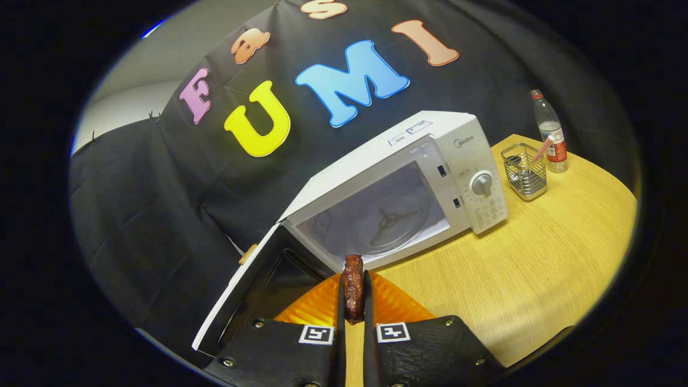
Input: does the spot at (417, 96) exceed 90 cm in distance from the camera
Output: No
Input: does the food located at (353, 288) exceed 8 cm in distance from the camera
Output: Yes
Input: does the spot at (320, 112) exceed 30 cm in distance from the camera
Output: Yes
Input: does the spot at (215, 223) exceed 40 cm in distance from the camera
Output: Yes
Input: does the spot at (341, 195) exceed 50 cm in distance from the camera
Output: No
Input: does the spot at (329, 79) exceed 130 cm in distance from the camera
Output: No
